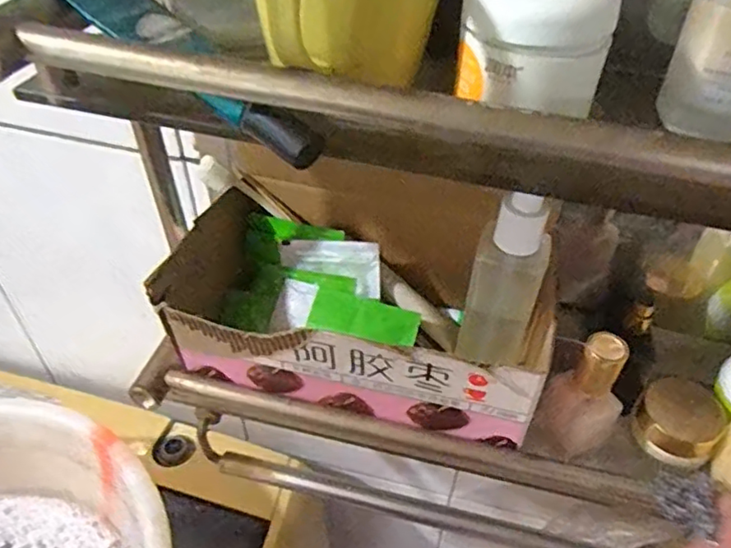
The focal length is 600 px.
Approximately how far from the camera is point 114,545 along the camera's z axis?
0.545m

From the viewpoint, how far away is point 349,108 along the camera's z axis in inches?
8.86

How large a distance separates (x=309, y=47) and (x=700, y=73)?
0.525 feet

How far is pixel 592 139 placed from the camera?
0.680 feet

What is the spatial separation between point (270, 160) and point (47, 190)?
312 millimetres

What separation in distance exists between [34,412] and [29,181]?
0.719 feet

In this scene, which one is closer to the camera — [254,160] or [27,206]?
[254,160]

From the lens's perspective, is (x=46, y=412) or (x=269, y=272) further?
(x=46, y=412)

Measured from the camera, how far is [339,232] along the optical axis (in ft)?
1.404

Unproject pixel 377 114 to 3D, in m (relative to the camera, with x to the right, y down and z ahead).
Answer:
(0.005, -0.058, 0.222)

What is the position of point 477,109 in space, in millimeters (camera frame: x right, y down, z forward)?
(39, -57, 210)

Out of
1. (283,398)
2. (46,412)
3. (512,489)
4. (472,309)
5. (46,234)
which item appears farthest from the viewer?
(46,234)

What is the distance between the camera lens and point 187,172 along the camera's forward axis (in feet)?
1.535

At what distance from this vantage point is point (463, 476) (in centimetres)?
64.7

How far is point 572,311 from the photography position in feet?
1.372

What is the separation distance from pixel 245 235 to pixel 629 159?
293 millimetres

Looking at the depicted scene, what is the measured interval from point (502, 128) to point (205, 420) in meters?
0.372

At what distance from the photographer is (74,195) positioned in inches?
25.03

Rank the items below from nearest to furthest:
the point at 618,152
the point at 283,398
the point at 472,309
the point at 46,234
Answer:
the point at 618,152
the point at 472,309
the point at 283,398
the point at 46,234

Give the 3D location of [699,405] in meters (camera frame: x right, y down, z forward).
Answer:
(0.221, 0.087, 0.380)

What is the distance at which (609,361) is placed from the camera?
0.334 meters

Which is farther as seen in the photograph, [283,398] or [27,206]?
[27,206]

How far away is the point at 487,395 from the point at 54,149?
1.462 ft
